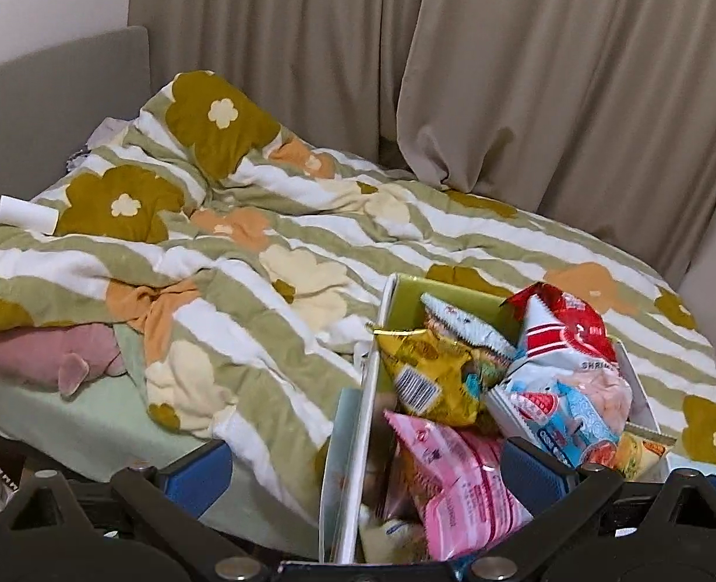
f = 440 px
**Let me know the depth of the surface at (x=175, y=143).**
0.975 meters

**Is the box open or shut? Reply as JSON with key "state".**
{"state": "open"}

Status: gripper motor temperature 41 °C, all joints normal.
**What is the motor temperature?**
41 °C

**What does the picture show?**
An open box of colourful snack bags stands by a bed with a striped, flowered blanket, in front of drawn curtains.

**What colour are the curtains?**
The curtains are greyish brown.

